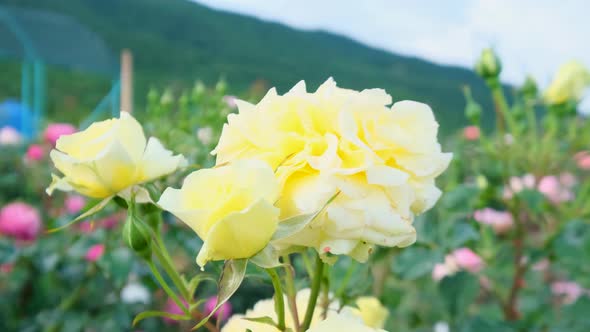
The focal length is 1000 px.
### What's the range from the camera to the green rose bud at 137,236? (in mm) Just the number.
464

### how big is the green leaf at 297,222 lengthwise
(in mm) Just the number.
35

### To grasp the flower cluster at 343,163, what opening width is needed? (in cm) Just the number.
9.8

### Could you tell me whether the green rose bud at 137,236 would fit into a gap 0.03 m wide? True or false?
true

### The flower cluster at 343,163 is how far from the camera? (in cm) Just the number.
44.1

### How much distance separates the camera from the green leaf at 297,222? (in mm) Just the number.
433

